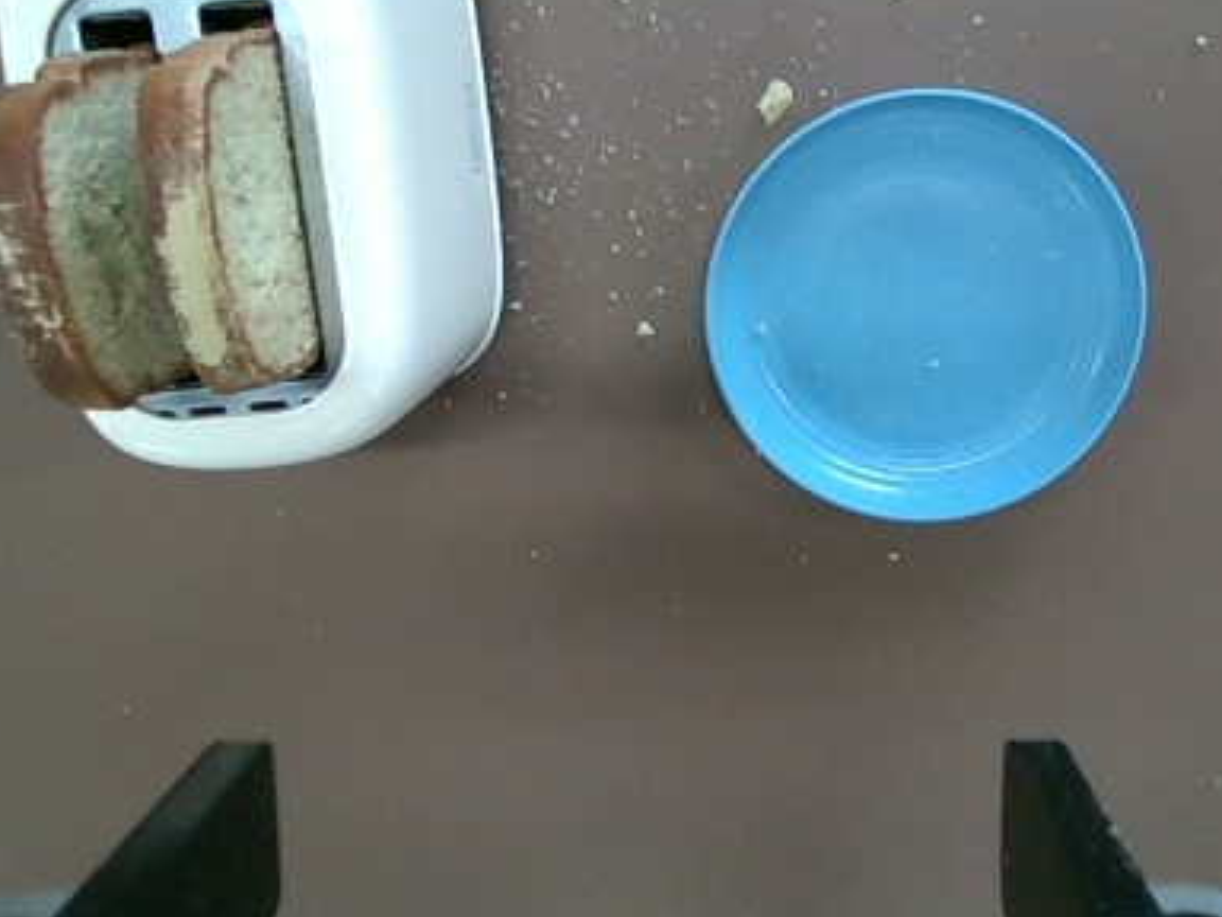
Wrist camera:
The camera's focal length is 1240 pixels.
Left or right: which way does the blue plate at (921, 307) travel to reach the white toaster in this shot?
Left

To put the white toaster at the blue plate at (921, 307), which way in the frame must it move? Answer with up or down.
Down

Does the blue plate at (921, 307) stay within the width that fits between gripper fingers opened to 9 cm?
No

